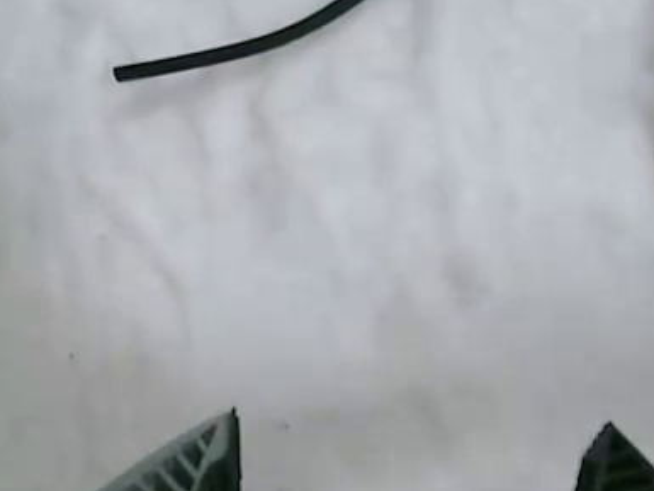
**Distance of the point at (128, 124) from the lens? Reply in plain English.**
Seen from the camera, the point at (128, 124) lies at a depth of 14.6 centimeters.

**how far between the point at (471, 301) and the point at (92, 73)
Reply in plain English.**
The segment joining the point at (471, 301) and the point at (92, 73) has a length of 8.3 centimeters.

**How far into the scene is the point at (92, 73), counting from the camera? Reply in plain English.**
The point at (92, 73) sits 14.8 centimeters from the camera.

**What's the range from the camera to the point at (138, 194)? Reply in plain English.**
The camera sees the point at (138, 194) at a depth of 14.6 centimeters.

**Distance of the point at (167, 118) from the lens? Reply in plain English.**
The scene depth at the point at (167, 118) is 14.5 centimeters.

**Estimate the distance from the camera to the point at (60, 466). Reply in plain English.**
The camera sees the point at (60, 466) at a depth of 14.6 centimeters.

